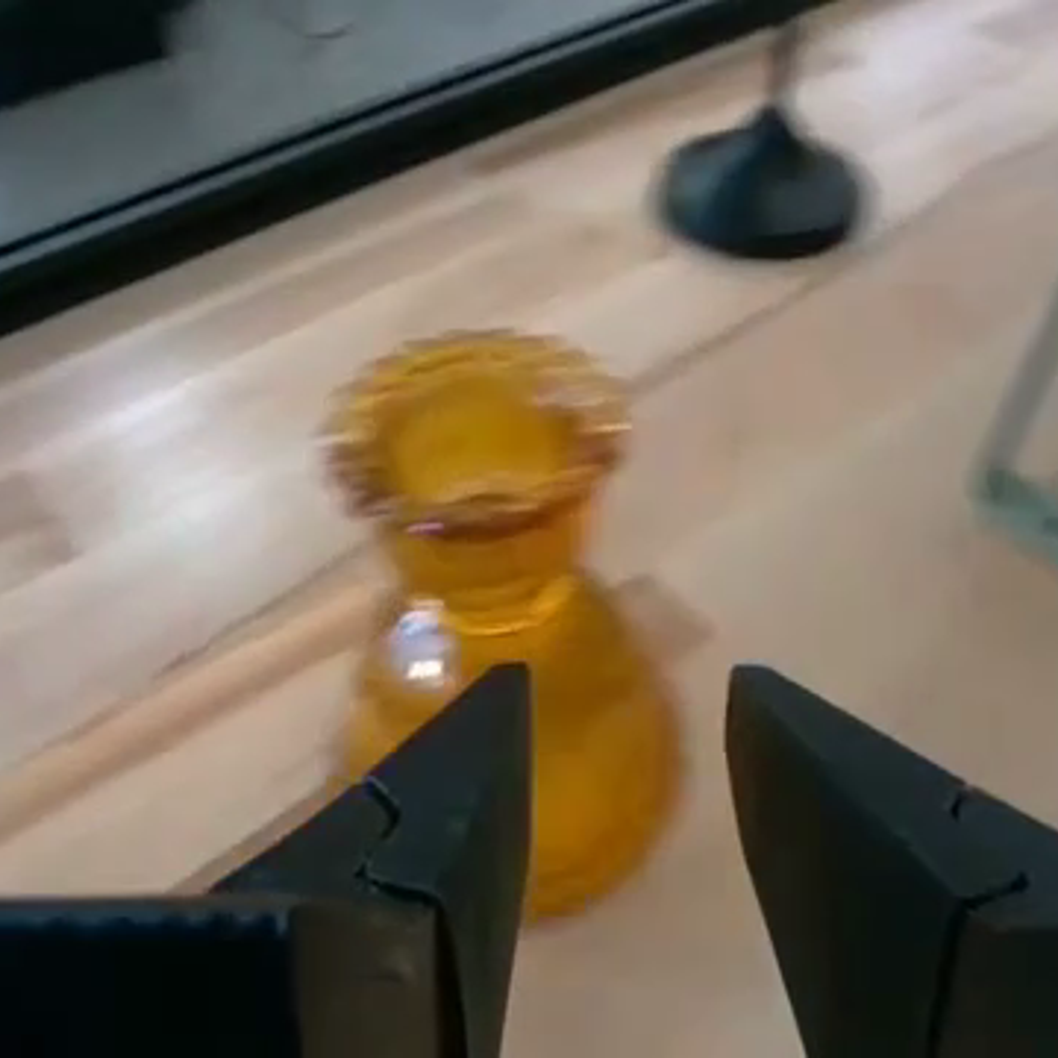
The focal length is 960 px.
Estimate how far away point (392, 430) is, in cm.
13.9
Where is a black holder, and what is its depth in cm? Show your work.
Pixel: (762, 195)
Edges: (660, 194), (805, 138)
Size in the image = sqrt((805 - 660)**2 + (194 - 138)**2) = 155 px
Physical size ~ 5.1 cm
Distance = focal length * physical size / size in the image = 960 * 5.1 / 155 = 31.6 cm
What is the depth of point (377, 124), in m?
0.345
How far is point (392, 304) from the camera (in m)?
0.308
